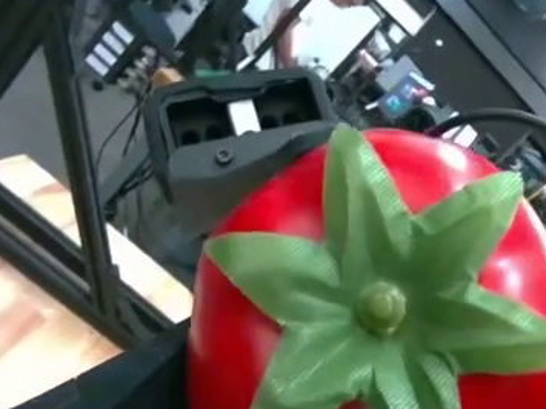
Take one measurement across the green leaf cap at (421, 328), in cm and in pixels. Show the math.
Actual size ~ 5.3 cm
Edges: (208, 254), (541, 370)
Size in the image = sqrt((541 - 208)**2 + (370 - 254)**2) = 353 px
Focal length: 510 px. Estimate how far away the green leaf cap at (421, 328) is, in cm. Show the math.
Depth = focal length * actual size / size in the image = 510 * 5.3 / 353 = 7.7 cm
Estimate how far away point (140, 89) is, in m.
1.572
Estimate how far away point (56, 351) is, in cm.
47.4
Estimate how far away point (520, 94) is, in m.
3.907
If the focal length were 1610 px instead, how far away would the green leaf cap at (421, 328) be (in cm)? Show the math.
Depth = focal length * actual size / size in the image = 1610 * 5.3 / 353 = 24.2 cm
